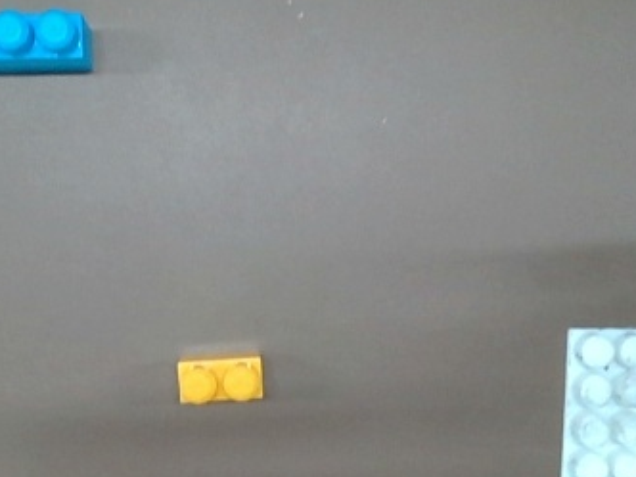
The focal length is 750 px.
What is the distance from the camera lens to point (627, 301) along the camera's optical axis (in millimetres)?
618

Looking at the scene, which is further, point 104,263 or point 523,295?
point 523,295

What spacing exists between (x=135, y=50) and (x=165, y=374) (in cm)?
25.0

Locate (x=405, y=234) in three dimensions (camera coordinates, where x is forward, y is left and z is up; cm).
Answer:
(59.6, -6.7, 0.1)

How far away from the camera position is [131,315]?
56.8 cm

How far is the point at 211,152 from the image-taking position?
0.577 m

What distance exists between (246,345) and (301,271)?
0.073 metres

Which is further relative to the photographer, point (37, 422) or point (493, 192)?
point (493, 192)

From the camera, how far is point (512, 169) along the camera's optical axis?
607mm

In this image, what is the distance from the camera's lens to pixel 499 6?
60.6 centimetres

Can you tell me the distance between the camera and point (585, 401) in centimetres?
60.0

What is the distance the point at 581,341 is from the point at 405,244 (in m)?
0.161

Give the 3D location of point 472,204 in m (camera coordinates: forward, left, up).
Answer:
(0.603, -0.119, 0.025)

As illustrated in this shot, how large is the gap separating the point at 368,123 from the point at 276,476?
0.941ft

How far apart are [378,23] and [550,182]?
18.2cm

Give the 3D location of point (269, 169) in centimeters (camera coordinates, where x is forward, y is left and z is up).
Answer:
(58.3, 3.9, 5.2)

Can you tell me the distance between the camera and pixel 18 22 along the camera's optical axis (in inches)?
20.08

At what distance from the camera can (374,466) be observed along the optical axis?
1.937ft

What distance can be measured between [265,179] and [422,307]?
160 millimetres

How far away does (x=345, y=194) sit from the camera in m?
0.590
